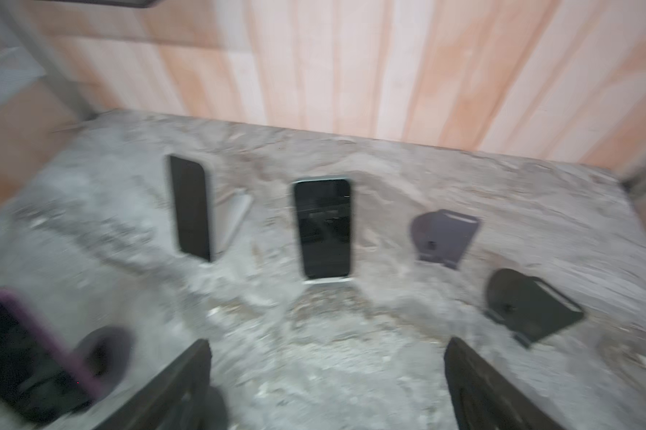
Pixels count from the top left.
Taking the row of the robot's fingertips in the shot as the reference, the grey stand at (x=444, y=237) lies above it.
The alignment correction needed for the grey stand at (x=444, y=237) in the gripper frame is 0.163 m right and 0.090 m down.
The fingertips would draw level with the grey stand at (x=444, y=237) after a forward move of 0.217 m.
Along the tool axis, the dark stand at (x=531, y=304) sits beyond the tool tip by 0.138 m.
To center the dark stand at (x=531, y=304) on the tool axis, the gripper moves 0.236 m right and 0.125 m down.
